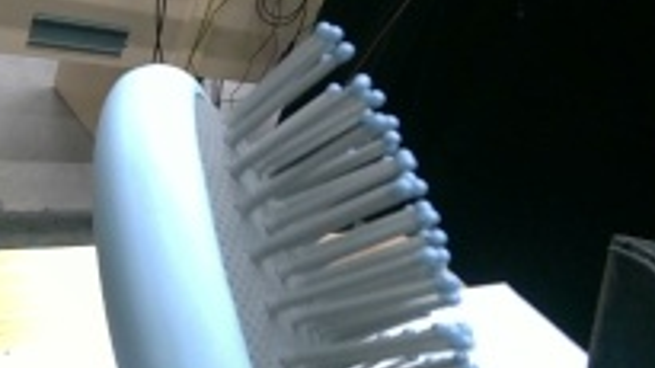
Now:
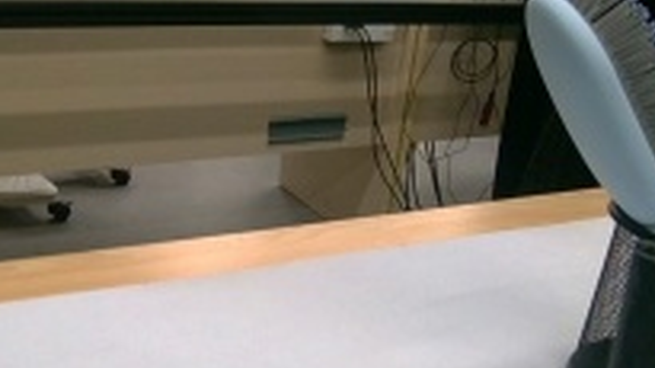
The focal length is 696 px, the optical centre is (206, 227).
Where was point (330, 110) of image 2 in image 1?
[110, 20]
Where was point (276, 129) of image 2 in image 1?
[40, 28]
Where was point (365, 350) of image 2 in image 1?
out of view
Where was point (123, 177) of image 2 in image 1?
out of view
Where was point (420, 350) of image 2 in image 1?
out of view
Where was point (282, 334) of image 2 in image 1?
out of view
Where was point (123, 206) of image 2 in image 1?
out of view
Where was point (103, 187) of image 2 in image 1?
out of view
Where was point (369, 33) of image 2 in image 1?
out of view
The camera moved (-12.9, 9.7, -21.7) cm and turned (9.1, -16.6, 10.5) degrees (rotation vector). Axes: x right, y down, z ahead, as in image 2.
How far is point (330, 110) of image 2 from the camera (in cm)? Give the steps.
In image 1: (110, 20)
Lens distortion: small
Corrected for the turn = (110, 20) rotated by (-9.1, 16.6, -10.5) degrees = (287, 138)
Parallax in x = 287 - 330 = -43 px
Pixels from centre = 287 - 206 = 81 px
Depth = (focal length × move right - pixels from centre × move ahead) / parallax = (696 × (-12.9) - 81 × (-21.7)) / (-43) = (-8978.4 - (-1757.7)) / (-43) = -7220.7 / (-43) = 167.9 cm
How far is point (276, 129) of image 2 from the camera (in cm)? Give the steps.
In image 1: (40, 28)
Lens distortion: small
Corrected for the turn = (40, 28) rotated by (-9.1, 16.6, -10.5) degrees = (224, 161)
Parallax in x = 224 - 276 = -52 px
Pixels from centre = 224 - 206 = 18 px
Depth = (focal length × move right - pixels from centre × move ahead) / parallax = (696 × (-12.9) - 18 × (-21.7)) / (-52) = (-8978.4 - (-390.6)) / (-52) = -8587.8 / (-52) = 165.1 cm
